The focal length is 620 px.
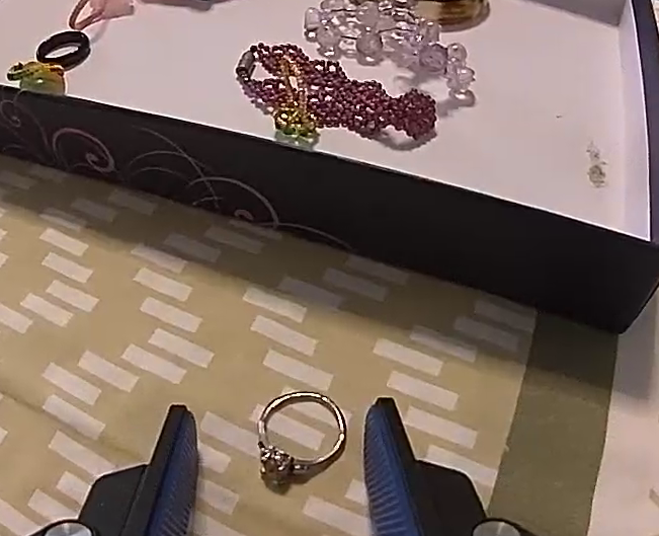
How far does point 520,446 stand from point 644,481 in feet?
0.102

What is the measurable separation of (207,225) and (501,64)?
12.8 cm

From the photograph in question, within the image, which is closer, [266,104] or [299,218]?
[299,218]

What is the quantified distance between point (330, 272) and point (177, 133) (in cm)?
5.1

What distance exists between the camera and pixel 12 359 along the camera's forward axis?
0.451 ft

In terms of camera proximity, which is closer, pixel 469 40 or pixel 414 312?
pixel 414 312

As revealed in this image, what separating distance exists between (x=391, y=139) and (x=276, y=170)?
5.6 centimetres

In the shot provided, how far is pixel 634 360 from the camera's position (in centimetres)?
14.1

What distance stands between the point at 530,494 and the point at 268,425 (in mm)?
58

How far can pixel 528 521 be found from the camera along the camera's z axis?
116mm

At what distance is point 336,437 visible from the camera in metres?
0.128

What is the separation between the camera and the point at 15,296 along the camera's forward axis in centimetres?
15.0

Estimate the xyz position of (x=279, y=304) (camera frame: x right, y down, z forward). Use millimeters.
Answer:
(-12, 9, 150)

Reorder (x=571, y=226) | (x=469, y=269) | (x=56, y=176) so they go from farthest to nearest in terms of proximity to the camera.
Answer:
(x=56, y=176)
(x=469, y=269)
(x=571, y=226)

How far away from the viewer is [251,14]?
236mm

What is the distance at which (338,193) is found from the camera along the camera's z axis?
0.474ft

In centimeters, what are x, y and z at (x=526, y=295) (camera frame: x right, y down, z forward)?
(4.8, 0.7, 14.7)

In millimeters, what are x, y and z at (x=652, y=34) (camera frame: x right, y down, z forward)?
(117, -83, 191)

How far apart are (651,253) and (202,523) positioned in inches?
4.30

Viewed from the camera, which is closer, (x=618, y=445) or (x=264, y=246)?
(x=618, y=445)

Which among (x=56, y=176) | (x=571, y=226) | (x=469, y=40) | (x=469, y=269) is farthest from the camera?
(x=469, y=40)

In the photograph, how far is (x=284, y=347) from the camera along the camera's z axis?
0.143 meters

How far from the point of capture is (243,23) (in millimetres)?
231
